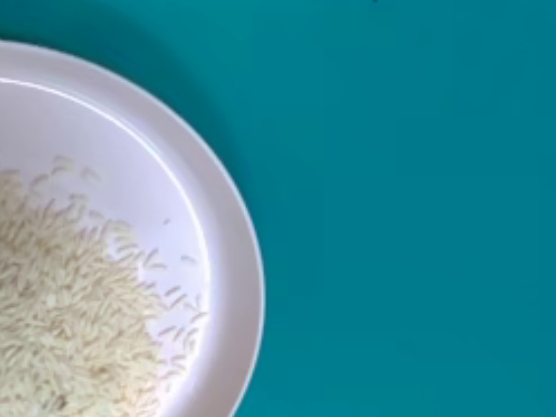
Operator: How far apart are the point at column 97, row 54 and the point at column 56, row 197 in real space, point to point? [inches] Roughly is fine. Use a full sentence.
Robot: The distance of the point at column 97, row 54 from the point at column 56, row 197 is about 2 inches.
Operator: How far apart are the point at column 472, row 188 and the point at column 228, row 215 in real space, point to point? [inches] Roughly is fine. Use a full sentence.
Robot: The distance of the point at column 472, row 188 from the point at column 228, row 215 is about 4 inches.
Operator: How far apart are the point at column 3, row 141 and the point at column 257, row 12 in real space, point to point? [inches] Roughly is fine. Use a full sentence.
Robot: The distance of the point at column 3, row 141 from the point at column 257, row 12 is about 3 inches.
